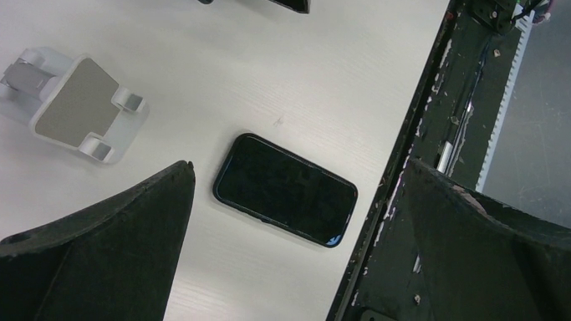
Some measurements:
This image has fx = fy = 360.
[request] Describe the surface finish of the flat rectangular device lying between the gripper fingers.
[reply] It has a plain, dark, glossy face with rounded corners.
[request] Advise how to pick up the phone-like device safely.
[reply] Grip it gently by its opposite long edges and avoid pressing on or scratching the glossy face.
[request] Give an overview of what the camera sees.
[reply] A dark phone-like device lies on a pale tabletop, with a white and grey stand to its upper left. Two black gripper fingers reach in from the lower corners, and part of another black object shows at the top edge. Along the right is a dark, cluttered strip beside a grey surface.
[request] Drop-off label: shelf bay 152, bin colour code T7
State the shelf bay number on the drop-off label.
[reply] Shelf bay 152
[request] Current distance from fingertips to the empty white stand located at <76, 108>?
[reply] 19.9 centimetres
